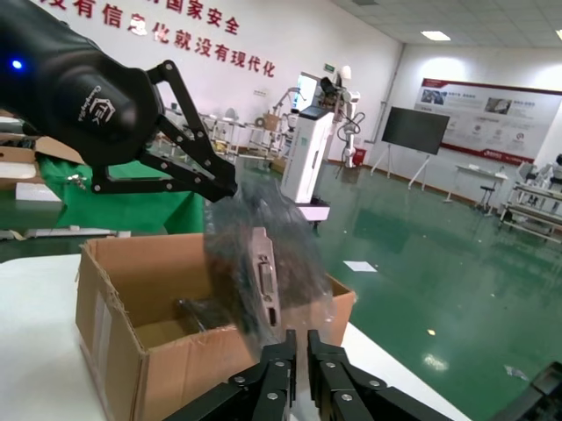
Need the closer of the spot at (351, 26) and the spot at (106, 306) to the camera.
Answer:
The spot at (106, 306)
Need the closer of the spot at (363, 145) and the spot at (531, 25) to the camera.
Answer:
The spot at (531, 25)
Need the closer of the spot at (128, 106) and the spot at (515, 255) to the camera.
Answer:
The spot at (128, 106)
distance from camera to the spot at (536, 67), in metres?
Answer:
Approximately 6.00 m
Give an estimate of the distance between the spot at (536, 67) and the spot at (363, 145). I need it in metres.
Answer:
Approximately 3.54 m
